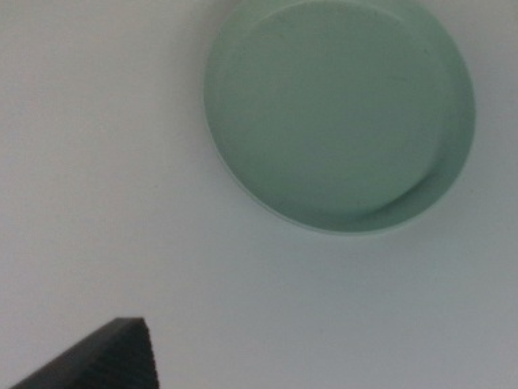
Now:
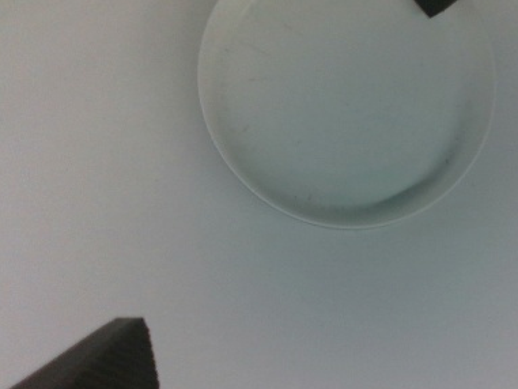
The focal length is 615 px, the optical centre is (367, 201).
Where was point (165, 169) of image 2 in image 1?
[166, 176]
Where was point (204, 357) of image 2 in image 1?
[204, 361]
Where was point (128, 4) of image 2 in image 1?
[131, 15]
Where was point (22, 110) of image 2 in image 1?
[26, 119]
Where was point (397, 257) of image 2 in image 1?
[395, 263]
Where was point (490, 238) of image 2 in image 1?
[487, 244]
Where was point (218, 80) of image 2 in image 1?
[218, 89]
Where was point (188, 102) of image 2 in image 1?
[189, 111]
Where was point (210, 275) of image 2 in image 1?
[210, 281]
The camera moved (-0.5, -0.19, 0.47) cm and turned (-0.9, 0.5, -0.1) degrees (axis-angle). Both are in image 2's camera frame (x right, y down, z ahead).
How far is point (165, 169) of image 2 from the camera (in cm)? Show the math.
Same point in image 1: (166, 176)
Lens distortion: small
Without the rotation = (166, 176) rotated by (0.9, -0.5, 0.1) degrees = (160, 166)
Parallax in x = 160 - 165 = -5 px, too small to triangulate
Depth by eye ~ 38.9 cm
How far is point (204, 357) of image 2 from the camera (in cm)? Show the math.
Same point in image 1: (204, 361)
Lens distortion: small
Without the rotation = (204, 361) rotated by (0.9, -0.5, 0.1) degrees = (199, 351)
Parallax in y = 351 - 357 = -6 px, too small to triangulate
Depth by eye ~ 37.0 cm
